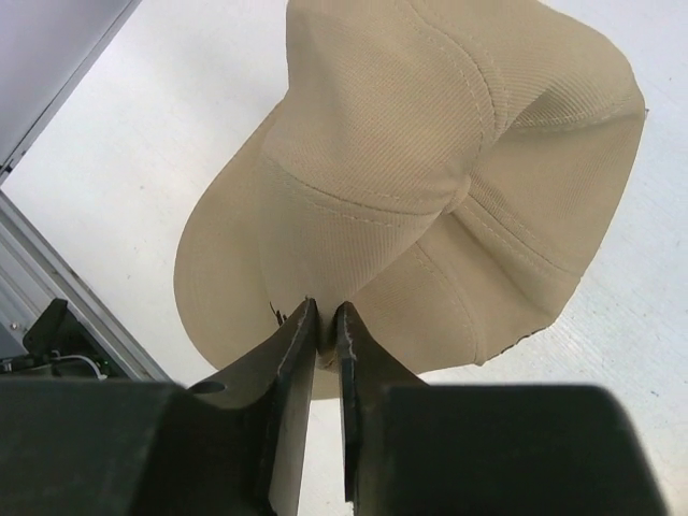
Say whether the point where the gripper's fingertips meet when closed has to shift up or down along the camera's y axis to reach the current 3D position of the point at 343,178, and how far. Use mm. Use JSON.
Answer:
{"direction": "up", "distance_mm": 45}

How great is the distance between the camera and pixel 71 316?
500 millimetres

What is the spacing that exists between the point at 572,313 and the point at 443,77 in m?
0.33

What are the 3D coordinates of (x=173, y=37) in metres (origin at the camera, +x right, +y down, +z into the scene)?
(-0.200, -0.267, 0.489)

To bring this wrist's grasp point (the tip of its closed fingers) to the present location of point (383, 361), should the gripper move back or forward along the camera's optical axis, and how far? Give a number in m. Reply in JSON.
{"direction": "back", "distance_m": 0.058}

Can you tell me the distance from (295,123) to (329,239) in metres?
0.05

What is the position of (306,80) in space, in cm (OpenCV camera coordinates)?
(-1.4, -7.0, 16.0)

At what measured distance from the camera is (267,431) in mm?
66

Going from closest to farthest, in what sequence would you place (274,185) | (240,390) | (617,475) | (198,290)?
1. (617,475)
2. (240,390)
3. (274,185)
4. (198,290)

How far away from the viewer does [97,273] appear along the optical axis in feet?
1.64

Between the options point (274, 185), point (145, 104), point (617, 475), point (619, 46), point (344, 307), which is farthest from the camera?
point (145, 104)

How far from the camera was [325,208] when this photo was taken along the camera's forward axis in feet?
0.47

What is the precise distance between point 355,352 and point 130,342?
47.6 centimetres

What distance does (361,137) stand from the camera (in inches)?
5.55

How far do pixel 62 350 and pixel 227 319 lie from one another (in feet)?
1.16

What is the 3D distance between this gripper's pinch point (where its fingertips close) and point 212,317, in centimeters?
13.6

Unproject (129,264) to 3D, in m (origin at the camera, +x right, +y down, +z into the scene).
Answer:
(-0.253, 0.001, 0.492)

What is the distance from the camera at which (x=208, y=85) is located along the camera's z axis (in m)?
0.48

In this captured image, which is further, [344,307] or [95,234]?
[95,234]

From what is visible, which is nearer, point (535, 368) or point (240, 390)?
point (240, 390)

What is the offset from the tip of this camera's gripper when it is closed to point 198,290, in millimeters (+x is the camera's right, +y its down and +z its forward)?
(-84, 0, 112)

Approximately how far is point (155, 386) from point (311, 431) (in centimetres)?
44.2

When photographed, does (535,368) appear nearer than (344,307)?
No

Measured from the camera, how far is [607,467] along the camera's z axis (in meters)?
0.03

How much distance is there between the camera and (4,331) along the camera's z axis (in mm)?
524

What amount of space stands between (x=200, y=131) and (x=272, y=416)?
1.541 ft

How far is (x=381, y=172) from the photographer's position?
0.457 ft
